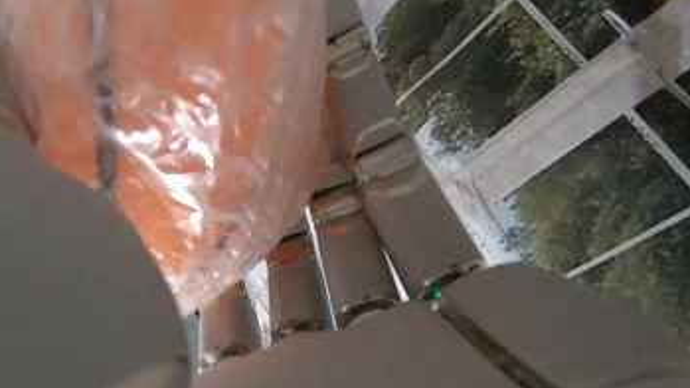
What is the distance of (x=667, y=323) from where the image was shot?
0.38 metres

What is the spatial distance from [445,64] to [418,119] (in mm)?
49

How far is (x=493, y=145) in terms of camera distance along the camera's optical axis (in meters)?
0.41

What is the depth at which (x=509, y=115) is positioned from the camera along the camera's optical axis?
16.05 inches

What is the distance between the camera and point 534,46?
15.86 inches

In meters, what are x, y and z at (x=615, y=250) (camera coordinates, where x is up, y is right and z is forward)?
(-0.040, 0.194, 0.383)

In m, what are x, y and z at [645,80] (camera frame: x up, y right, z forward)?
(0.072, 0.203, 0.374)

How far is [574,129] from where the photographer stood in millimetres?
389

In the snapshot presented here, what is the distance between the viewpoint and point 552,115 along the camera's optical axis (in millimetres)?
395

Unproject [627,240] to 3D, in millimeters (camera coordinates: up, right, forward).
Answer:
(-33, 199, 380)

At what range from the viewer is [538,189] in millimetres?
401

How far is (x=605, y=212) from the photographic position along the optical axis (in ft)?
1.26

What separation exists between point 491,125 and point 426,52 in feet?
0.28

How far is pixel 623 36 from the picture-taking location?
0.38 m
